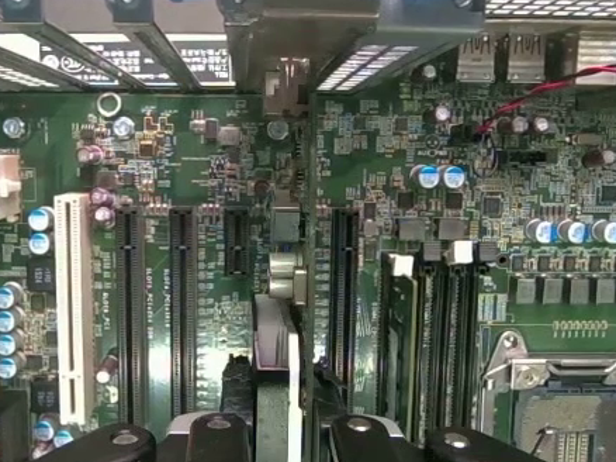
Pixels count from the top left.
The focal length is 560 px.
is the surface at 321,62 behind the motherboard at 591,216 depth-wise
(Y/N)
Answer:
N
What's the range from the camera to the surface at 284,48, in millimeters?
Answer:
approximately 128 millimeters
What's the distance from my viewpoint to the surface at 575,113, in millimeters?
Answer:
approximately 219 millimeters
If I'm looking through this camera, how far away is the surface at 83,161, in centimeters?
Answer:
approximately 19.6 centimeters
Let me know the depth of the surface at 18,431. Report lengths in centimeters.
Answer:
approximately 20.1 centimeters
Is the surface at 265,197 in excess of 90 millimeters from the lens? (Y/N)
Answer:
Y
